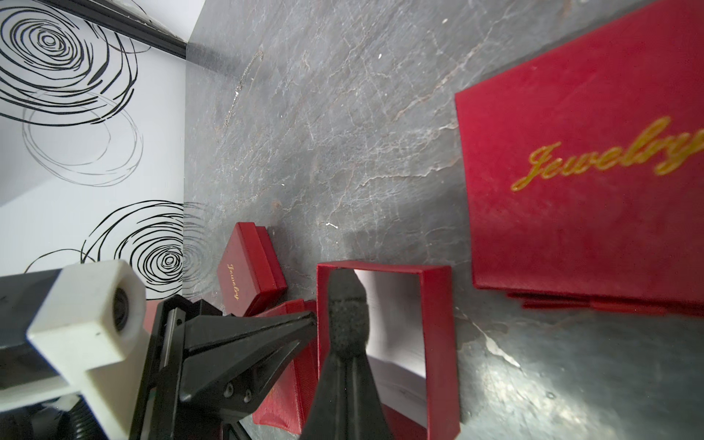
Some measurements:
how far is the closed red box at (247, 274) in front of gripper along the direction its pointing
13.3 cm
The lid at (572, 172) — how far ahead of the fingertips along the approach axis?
2.0 cm
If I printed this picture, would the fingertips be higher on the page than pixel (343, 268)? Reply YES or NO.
NO
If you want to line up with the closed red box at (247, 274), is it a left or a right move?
left
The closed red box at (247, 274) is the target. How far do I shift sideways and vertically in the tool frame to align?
left by 9.9 cm, down by 6.7 cm
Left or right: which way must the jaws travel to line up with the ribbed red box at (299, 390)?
left
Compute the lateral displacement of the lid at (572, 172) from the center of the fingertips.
right by 7.7 cm
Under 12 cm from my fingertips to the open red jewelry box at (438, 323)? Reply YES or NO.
YES
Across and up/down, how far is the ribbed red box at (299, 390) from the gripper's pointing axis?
left by 3.3 cm, down by 9.3 cm
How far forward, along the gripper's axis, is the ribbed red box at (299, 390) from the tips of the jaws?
4.4 cm
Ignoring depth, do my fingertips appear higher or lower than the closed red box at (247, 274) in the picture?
lower
